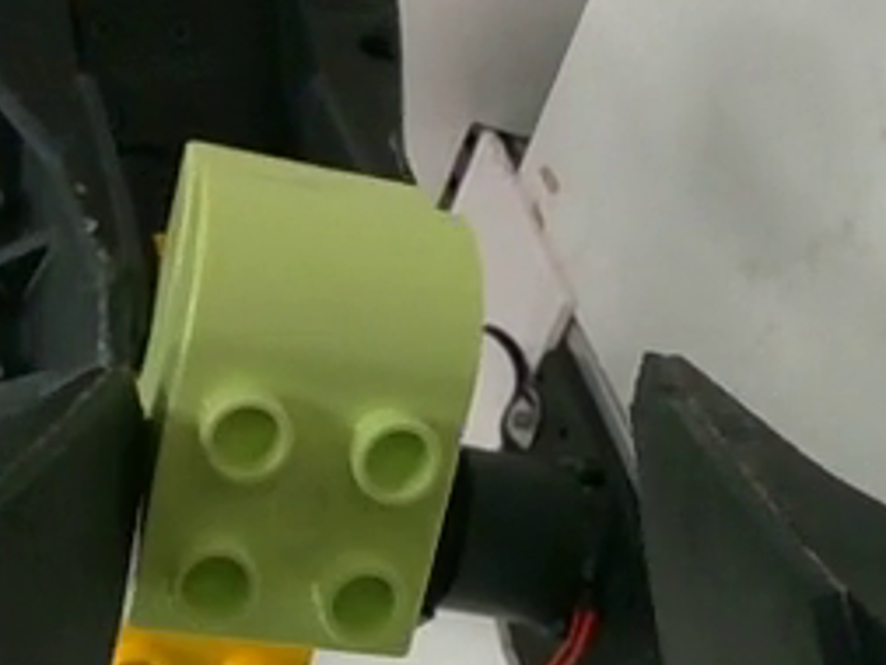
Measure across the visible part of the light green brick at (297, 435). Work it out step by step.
Actual size ≈ 5.0 cm
Endpoints: (261, 637), (345, 176)
Size in pixels = √((345 - 261)² + (637 - 176)²) = 469 px
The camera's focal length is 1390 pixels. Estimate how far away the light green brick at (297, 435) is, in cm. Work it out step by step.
Distance = focal length × actual size / size in pixels = 1390 × 5.0 / 469 = 14.8 cm
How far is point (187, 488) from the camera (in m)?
0.142
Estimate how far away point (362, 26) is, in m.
0.251
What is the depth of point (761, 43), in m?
0.515
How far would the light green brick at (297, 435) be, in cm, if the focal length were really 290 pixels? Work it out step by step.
Distance = focal length × actual size / size in pixels = 290 × 5.0 / 469 = 3.1 cm
